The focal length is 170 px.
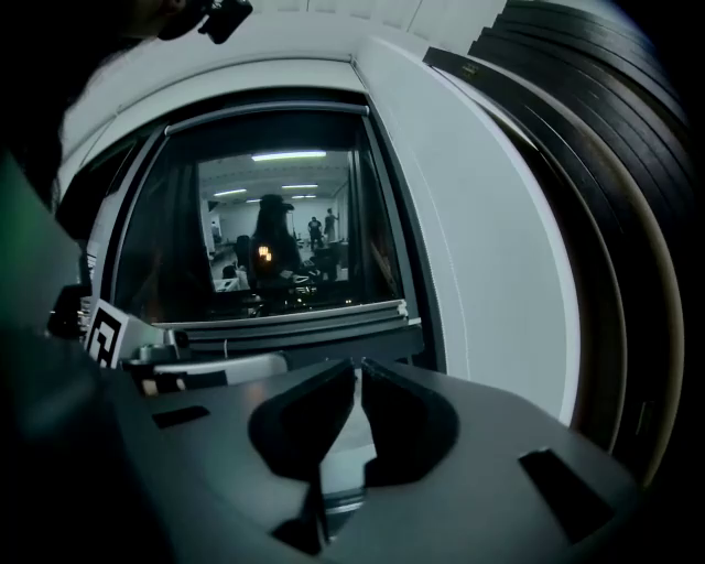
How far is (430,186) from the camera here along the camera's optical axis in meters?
0.347

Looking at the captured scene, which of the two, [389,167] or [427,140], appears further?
[389,167]

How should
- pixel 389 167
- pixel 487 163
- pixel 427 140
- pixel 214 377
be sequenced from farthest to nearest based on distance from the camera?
pixel 389 167 > pixel 427 140 > pixel 487 163 > pixel 214 377

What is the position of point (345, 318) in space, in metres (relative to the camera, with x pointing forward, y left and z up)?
(0.341, 0.017, -0.084)

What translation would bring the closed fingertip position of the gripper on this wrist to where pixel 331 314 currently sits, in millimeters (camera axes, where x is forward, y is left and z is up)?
(230, 39, -21)

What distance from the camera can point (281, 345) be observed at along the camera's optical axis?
29.8 cm

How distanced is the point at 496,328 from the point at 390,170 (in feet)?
1.597

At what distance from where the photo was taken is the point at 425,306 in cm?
36.0

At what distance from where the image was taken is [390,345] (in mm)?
357

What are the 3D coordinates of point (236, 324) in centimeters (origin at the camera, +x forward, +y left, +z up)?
(29.1, 23.7, -9.2)

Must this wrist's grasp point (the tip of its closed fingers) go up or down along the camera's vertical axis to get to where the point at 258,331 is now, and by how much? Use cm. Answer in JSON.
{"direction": "down", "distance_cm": 5.1}

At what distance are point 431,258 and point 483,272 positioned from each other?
0.136 meters

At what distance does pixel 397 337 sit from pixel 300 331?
0.214 m

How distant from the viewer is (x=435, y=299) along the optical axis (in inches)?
13.99

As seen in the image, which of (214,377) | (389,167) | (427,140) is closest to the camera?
(214,377)

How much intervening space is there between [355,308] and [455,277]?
21.9 centimetres

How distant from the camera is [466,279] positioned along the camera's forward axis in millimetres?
282

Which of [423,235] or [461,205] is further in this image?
[423,235]

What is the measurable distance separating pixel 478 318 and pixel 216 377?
367 millimetres

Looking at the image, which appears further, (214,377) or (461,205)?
(461,205)

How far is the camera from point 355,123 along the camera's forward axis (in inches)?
20.56

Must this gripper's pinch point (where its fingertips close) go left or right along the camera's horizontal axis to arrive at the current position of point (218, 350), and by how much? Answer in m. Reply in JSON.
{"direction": "left", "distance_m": 0.261}

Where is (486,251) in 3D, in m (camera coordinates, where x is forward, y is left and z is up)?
(0.237, -0.225, 0.046)

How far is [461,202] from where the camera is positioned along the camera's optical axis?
0.274 m

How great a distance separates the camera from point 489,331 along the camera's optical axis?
9.23 inches

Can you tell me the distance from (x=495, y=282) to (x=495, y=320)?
0.063m

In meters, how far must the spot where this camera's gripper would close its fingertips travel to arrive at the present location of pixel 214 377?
0.096
